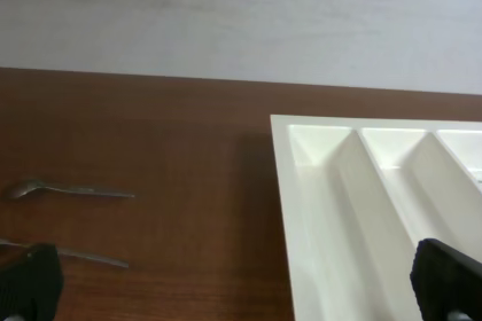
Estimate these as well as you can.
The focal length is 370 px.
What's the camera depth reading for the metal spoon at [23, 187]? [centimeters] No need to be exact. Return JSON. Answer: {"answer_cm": 37}
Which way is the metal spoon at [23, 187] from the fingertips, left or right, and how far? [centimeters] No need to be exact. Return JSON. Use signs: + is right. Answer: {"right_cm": -22}
